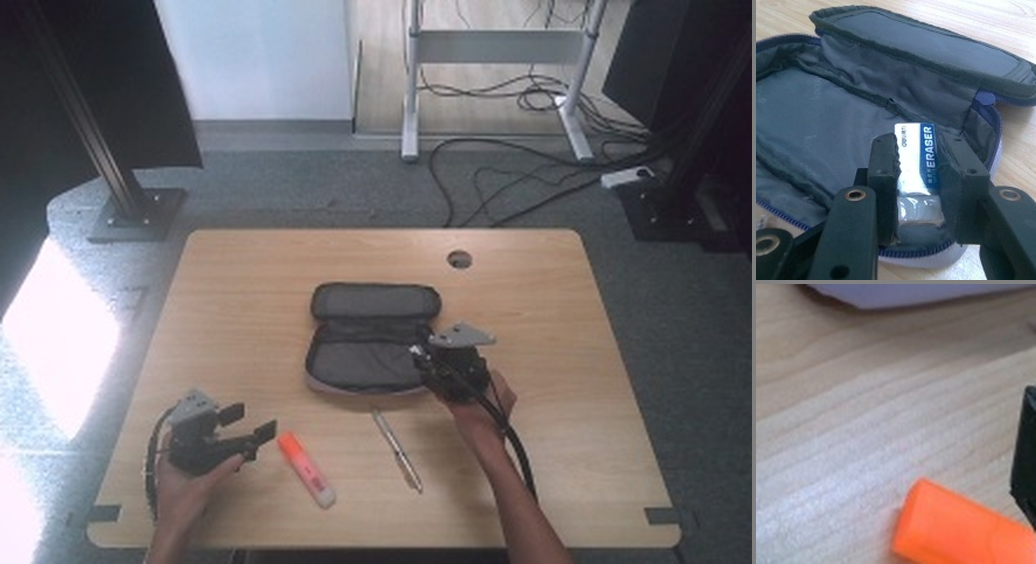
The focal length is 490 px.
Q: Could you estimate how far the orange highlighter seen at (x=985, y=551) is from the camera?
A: I'd estimate 14.3 cm.
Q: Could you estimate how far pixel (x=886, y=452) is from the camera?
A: I'd estimate 17.0 cm.
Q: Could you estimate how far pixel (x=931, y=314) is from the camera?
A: I'd estimate 22.7 cm.
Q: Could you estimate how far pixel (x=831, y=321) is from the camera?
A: I'd estimate 19.9 cm.
